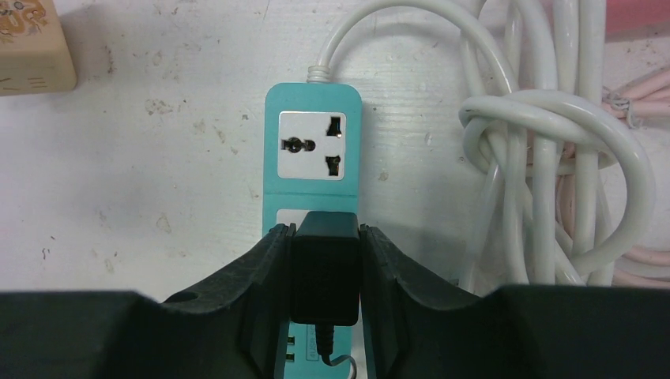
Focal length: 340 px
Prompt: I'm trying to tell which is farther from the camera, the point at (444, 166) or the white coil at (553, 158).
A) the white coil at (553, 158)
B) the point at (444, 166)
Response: B

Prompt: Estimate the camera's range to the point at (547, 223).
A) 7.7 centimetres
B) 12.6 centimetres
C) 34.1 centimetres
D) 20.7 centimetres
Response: B

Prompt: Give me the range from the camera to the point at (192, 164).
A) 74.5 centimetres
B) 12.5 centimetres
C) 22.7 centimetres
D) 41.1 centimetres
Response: C

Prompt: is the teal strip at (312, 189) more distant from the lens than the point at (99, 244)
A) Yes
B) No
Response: B

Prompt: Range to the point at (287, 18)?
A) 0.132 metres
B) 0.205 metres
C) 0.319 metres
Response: B

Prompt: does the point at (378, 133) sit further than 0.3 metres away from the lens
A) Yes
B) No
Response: B

